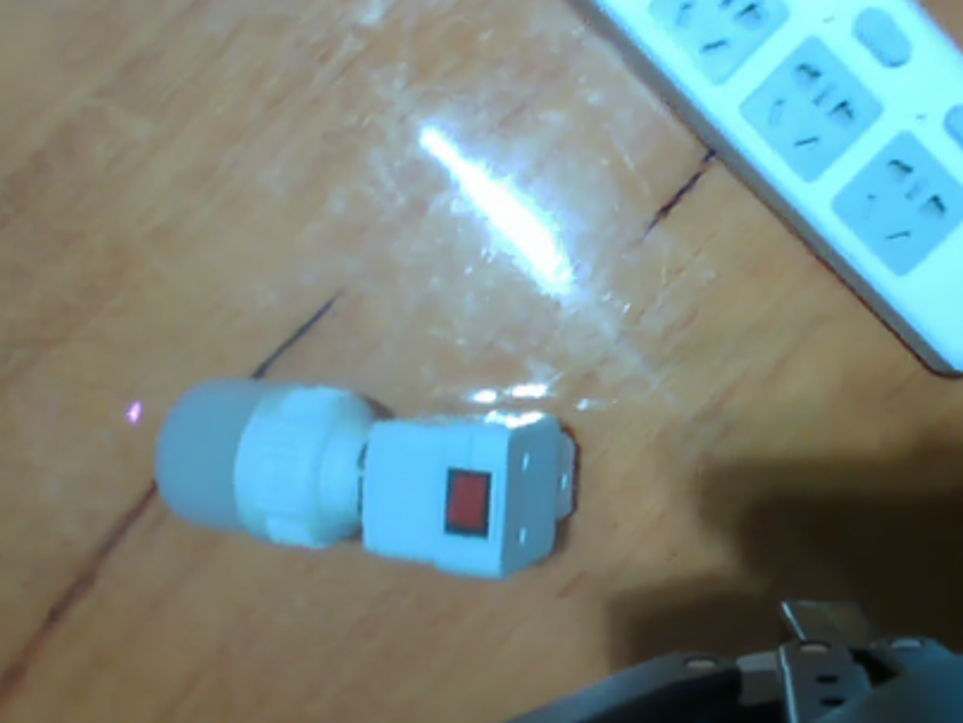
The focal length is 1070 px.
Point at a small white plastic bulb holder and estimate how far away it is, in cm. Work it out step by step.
Location: (301, 473)
Endpoints: (159, 452), (573, 503)
Size in the image = √((573 - 159)² + (503 - 452)²) = 417 px
Actual size ≈ 12.8 cm
Depth = focal length · actual size / size in the image = 1070 · 12.8 / 417 = 32.8 cm
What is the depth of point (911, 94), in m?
0.339
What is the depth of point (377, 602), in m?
0.374
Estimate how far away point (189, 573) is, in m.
0.372
